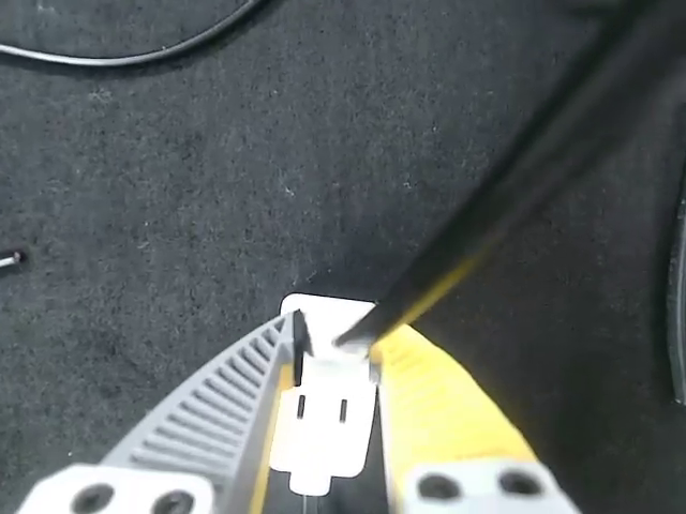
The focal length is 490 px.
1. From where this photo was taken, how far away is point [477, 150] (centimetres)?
15.3 centimeters.
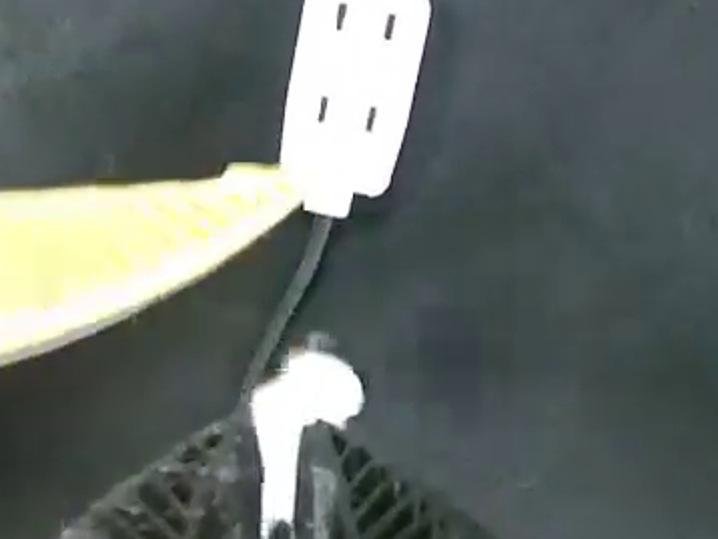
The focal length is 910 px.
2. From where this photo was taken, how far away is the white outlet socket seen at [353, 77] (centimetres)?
22.6 centimeters.
